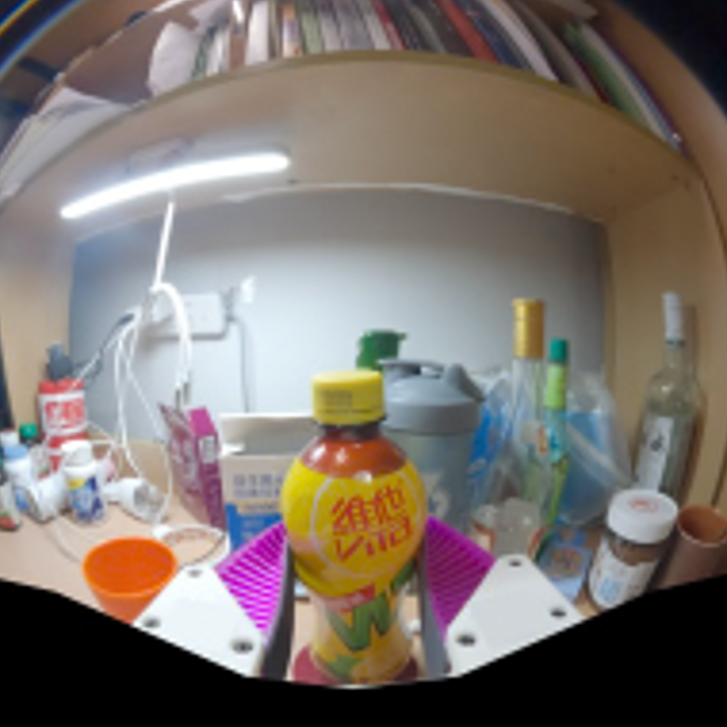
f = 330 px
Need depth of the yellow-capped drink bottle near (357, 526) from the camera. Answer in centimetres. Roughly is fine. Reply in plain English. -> I'd estimate 9cm.
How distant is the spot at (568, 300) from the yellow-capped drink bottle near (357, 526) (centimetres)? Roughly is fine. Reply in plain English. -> Around 65cm.
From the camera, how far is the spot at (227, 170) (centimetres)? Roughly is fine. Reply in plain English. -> It's roughly 28cm from the lens.
